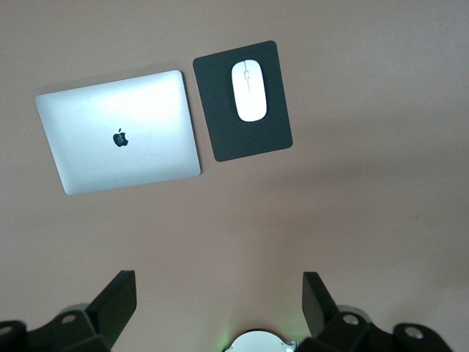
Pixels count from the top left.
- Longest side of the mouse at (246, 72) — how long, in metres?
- 0.11 m
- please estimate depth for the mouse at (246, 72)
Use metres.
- 0.53 m
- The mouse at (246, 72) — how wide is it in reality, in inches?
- 2 in
